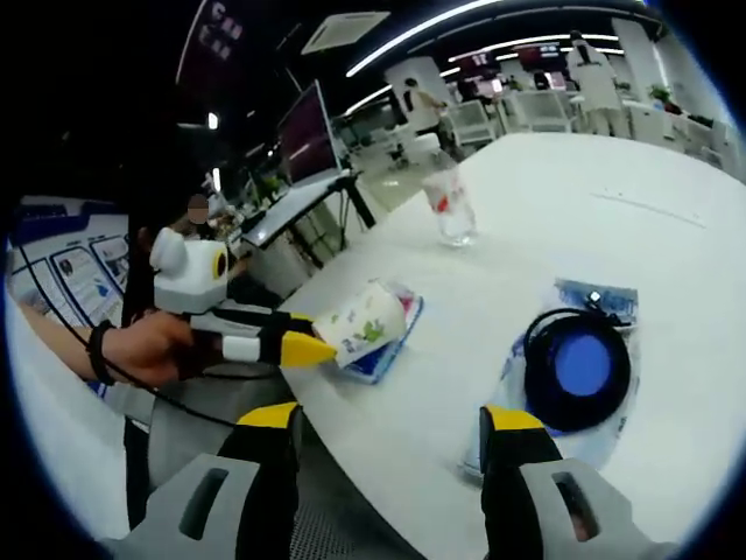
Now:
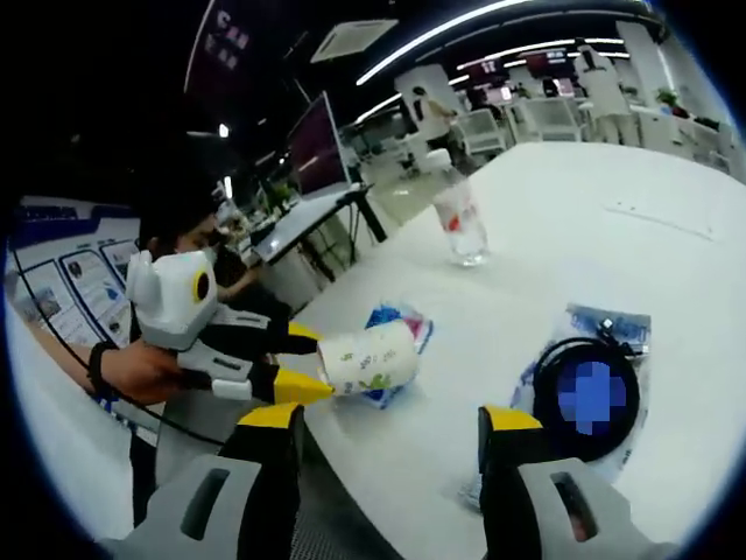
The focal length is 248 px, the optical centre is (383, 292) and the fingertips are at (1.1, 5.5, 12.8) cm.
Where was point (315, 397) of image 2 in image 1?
[318, 358]
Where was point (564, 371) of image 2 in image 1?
[554, 341]
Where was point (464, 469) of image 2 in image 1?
[461, 440]
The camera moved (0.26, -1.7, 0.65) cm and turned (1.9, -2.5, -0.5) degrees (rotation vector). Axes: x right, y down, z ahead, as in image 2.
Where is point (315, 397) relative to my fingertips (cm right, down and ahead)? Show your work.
In image 1: (318, 358)
Lens distortion: too large to triangulate
Depth ≈ 17.9 cm
Right of the camera ≈ -5.4 cm
Down from the camera ≈ 8.3 cm
Offset = (right, down, depth) - fingertips = (-5.4, 8.3, 17.9) - (1.1, 5.5, 12.8) = (-6.5, 2.8, 5.1) cm
Is that point where the fingertips would close? no
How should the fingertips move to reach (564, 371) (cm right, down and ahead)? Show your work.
In image 1: (554, 341)
Lens distortion: too large to triangulate
Depth ≈ 16.2 cm
Right of the camera ≈ 15.4 cm
Down from the camera ≈ 6.7 cm
Offset = (right, down, depth) - fingertips = (15.4, 6.7, 16.2) - (1.1, 5.5, 12.8) = (14.3, 1.2, 3.4) cm
Is that point where the fingertips would close? no
